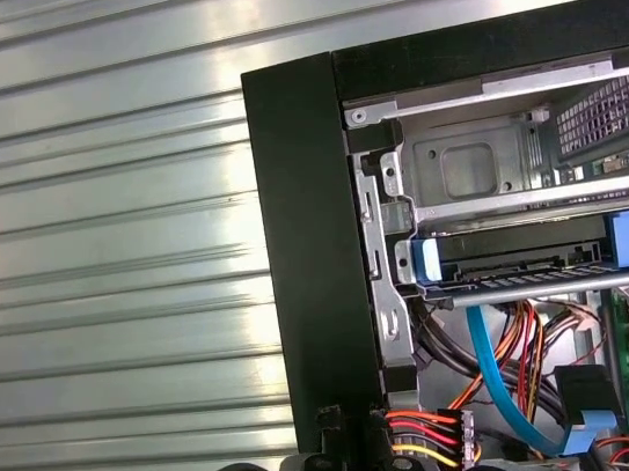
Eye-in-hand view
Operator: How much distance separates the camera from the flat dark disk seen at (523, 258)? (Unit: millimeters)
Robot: It's roughly 182 mm from the lens.
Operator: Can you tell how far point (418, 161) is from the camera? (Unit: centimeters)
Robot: Close to 34 cm.
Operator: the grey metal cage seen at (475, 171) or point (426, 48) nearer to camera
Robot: Looks like point (426, 48).
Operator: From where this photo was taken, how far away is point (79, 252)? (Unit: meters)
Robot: Approximately 0.38 m.
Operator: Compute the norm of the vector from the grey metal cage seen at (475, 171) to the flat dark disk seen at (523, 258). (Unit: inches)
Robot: The distance is about 6 in.
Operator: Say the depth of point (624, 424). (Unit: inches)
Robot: About 12 in.
